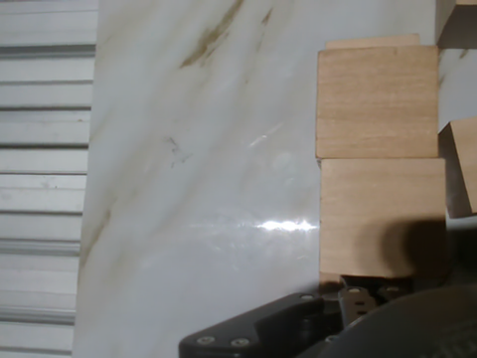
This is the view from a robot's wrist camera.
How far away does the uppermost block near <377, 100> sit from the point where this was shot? 7.4 in
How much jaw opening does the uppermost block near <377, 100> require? 1.9 in
